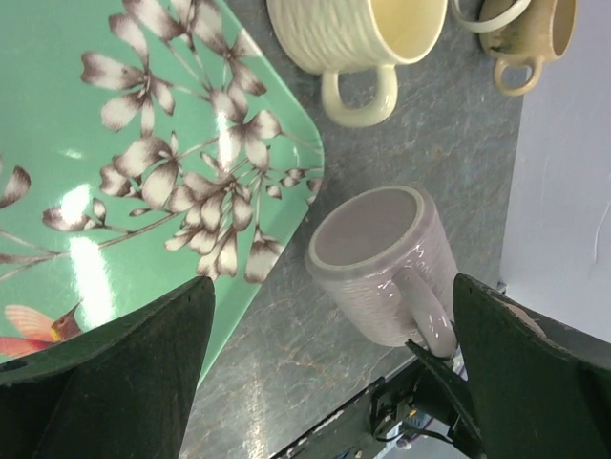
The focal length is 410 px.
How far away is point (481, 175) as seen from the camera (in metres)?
0.574

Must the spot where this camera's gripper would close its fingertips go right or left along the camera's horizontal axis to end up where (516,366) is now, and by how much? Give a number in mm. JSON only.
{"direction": "right", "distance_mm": 39}

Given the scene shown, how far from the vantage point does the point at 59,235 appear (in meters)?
0.225

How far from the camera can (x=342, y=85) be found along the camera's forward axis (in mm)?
346

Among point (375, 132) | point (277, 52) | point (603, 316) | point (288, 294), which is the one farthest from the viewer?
point (603, 316)

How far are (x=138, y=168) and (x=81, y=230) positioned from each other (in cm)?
4.5

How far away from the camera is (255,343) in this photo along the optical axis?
0.343 metres

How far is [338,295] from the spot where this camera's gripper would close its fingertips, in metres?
0.134

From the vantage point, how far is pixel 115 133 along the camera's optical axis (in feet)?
0.760

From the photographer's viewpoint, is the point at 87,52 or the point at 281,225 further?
the point at 281,225

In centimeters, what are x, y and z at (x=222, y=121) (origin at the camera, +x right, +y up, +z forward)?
(-5.3, 7.0, 27.4)

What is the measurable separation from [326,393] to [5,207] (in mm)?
329

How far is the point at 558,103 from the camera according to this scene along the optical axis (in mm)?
610

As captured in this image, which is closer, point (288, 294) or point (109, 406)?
point (109, 406)

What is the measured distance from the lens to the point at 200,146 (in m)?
0.267

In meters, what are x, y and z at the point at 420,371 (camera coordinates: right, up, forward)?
(0.156, -0.191, 0.545)

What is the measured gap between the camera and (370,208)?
30.4 centimetres

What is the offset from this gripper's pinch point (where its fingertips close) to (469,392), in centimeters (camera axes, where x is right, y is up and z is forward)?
(8.6, -7.6, 8.4)

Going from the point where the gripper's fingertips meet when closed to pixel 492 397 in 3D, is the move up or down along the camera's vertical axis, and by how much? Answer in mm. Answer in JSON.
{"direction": "down", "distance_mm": 26}

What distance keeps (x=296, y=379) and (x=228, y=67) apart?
27.6 cm

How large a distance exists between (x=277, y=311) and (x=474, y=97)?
373 millimetres

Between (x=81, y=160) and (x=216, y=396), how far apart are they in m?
0.202

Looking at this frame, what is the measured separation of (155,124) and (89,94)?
3.6 centimetres

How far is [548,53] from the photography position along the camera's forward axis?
43.1cm

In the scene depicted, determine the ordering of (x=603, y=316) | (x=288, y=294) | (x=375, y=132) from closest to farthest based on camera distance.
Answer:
(x=288, y=294) → (x=375, y=132) → (x=603, y=316)

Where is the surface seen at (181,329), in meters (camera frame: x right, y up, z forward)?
(-0.034, -0.028, 0.118)

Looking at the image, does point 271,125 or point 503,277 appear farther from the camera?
point 503,277
